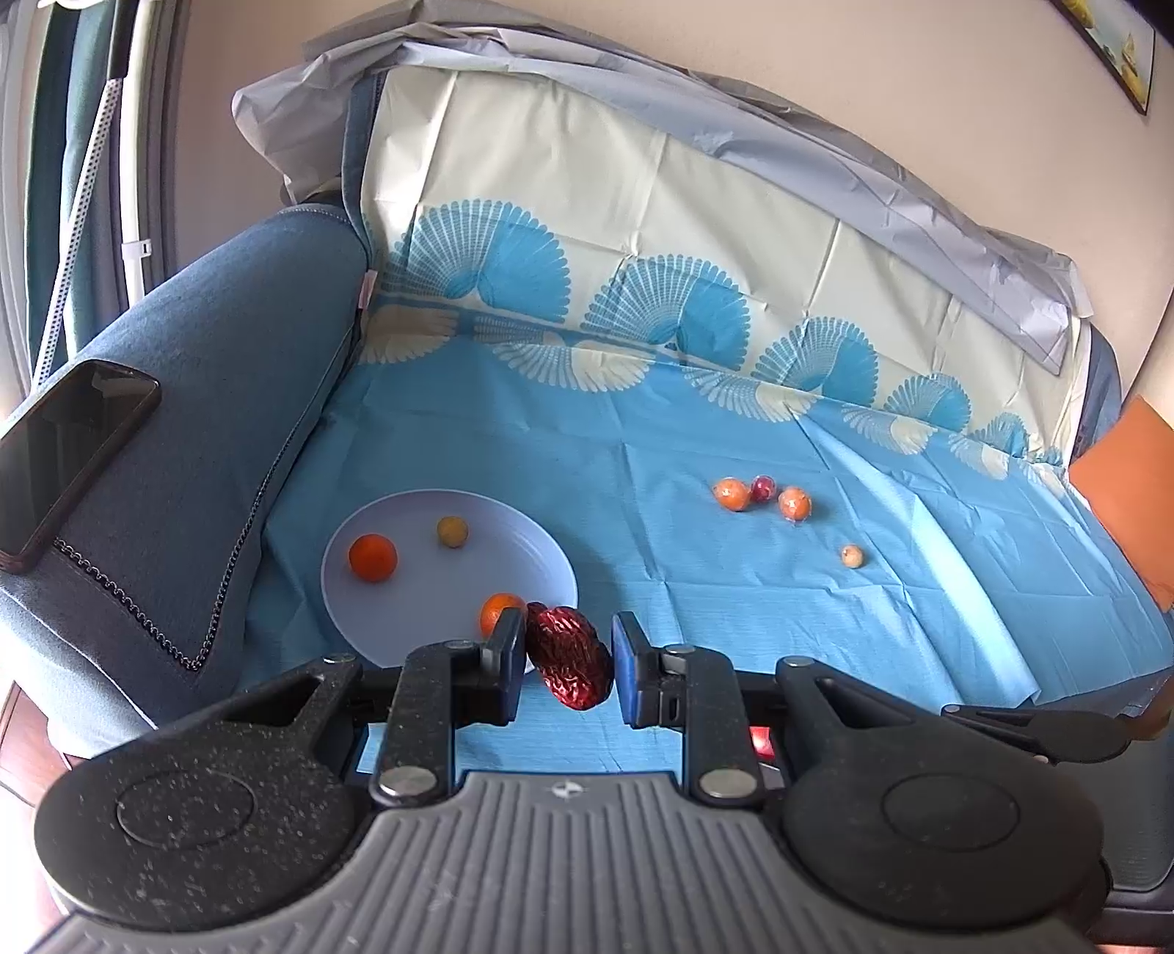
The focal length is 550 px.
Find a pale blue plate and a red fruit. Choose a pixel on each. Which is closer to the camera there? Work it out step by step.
Pale blue plate: pixel (438, 588), depth ≈ 41.8 cm
Red fruit: pixel (577, 667), depth ≈ 13.0 cm
Depths: 13.0 < 41.8
Answer: red fruit
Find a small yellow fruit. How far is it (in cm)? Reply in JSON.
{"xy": [454, 531], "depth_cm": 44.9}
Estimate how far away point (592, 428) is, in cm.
65.9
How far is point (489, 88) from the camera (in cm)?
59.1
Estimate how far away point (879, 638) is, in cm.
48.8
